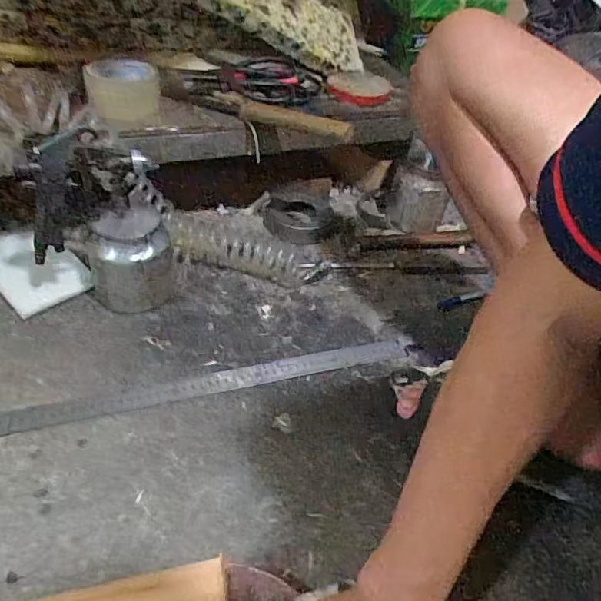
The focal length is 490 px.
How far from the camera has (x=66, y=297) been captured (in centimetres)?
64.3

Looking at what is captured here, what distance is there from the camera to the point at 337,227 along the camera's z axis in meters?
0.83

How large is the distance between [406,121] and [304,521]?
623 mm

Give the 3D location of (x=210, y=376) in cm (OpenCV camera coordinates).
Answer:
(-10.7, 9.2, 58.5)

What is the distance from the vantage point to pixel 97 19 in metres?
0.72

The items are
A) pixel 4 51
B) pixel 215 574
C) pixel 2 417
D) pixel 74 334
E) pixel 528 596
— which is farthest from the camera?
pixel 4 51

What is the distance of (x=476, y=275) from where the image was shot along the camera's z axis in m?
0.78

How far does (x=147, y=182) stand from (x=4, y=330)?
259 mm

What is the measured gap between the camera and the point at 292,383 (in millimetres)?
593

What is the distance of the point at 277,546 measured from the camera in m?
0.46

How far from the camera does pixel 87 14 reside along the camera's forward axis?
0.71 m

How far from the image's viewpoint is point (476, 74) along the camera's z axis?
1.538ft

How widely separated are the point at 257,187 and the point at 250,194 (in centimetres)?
1.8

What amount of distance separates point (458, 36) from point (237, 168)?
1.465 ft

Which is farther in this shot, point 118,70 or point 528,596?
point 118,70

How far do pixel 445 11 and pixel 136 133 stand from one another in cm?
71.2

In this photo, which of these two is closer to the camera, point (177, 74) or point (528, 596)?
point (528, 596)

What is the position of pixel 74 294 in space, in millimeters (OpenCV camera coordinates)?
(-301, -8, 650)

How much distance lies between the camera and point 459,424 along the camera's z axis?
30.6 centimetres

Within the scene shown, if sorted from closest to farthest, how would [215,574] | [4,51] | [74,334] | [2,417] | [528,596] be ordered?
[215,574] < [528,596] < [2,417] < [74,334] < [4,51]

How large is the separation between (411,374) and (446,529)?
0.973ft

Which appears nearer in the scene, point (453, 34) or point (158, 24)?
point (453, 34)

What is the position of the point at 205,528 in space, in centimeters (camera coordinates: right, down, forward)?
(-9.0, 21.5, 46.1)
